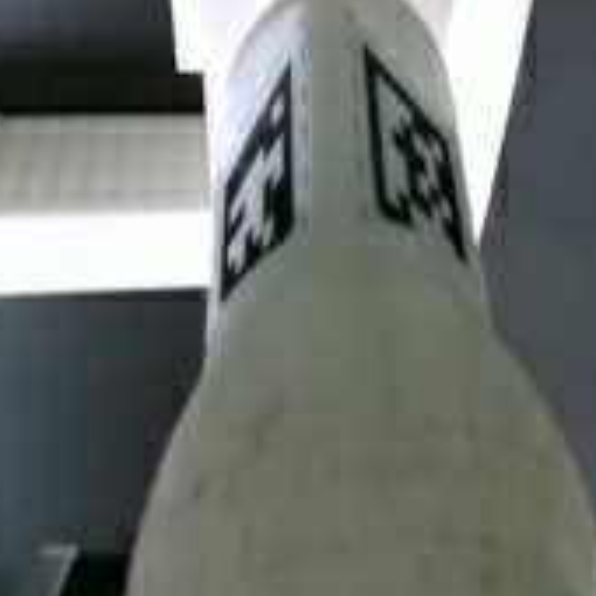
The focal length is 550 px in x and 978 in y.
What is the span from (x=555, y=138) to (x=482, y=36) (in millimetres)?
74

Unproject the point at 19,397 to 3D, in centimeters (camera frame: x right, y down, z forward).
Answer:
(-12.9, 2.6, 26.3)

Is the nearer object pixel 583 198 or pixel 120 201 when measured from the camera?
pixel 120 201

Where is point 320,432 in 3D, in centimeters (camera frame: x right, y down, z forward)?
(0.3, 0.9, 6.5)

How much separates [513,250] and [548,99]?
4.5cm

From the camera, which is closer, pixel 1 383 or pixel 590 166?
pixel 590 166

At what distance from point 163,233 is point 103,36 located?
4.3 cm

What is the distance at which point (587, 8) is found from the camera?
198 millimetres

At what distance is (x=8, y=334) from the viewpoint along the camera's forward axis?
0.246m

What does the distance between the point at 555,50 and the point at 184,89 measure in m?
0.137

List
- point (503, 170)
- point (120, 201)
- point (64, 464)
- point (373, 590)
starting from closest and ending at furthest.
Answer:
1. point (373, 590)
2. point (120, 201)
3. point (503, 170)
4. point (64, 464)

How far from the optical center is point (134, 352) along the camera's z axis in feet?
0.840

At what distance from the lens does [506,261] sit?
0.813ft

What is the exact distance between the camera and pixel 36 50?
0.627 ft

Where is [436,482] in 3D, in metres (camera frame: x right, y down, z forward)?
(0.016, 0.012, 0.063)

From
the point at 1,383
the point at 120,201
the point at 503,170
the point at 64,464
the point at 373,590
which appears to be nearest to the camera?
the point at 373,590

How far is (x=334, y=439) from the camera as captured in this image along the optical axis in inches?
2.53

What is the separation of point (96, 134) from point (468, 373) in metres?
0.161

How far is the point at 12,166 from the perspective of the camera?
0.189 meters

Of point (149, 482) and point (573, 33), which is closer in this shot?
point (573, 33)

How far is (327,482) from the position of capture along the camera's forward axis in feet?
0.205

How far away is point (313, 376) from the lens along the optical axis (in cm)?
6.8

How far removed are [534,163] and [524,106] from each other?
0.060 ft
